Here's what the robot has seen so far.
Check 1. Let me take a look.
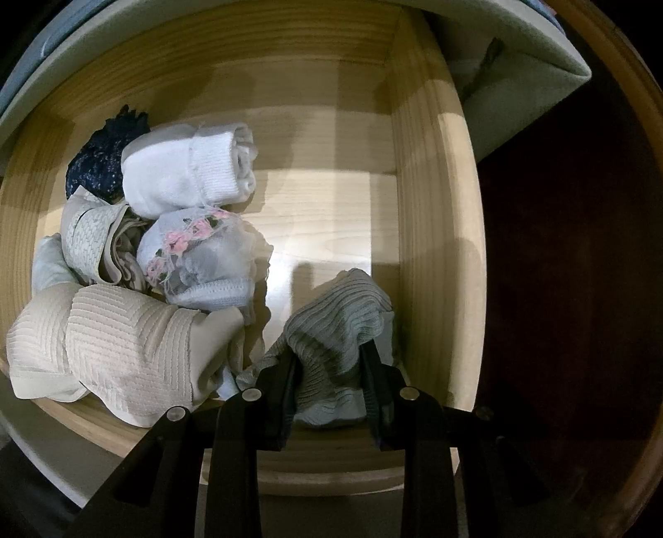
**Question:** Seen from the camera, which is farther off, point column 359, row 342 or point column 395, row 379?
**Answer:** Point column 359, row 342

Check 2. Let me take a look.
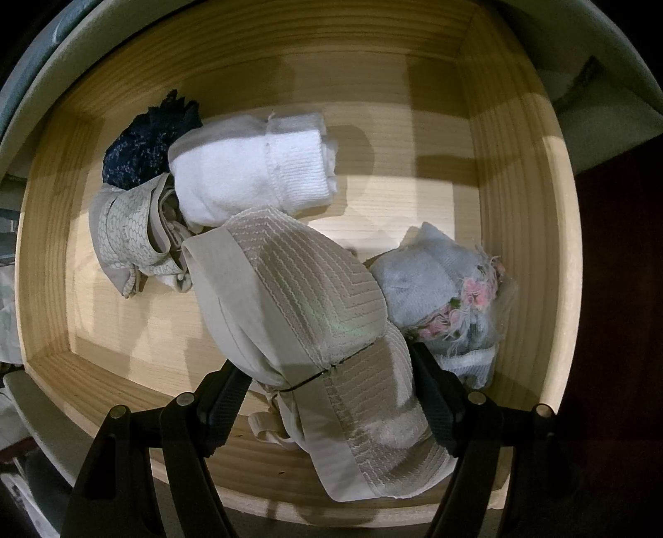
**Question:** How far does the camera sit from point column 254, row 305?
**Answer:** 7.5 cm

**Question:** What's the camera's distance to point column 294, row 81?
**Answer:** 12.9 cm

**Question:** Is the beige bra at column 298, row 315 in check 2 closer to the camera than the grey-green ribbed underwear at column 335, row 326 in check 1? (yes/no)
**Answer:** Yes

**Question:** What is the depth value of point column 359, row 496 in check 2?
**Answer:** 7.0 cm

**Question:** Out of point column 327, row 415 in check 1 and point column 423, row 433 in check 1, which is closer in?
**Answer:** Point column 423, row 433 in check 1

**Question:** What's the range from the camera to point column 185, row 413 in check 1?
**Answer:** 6.3 cm

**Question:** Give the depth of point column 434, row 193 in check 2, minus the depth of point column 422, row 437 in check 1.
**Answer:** 7.1 cm

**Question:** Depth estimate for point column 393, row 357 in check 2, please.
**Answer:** 9.1 cm

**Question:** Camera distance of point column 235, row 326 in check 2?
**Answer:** 7.3 cm

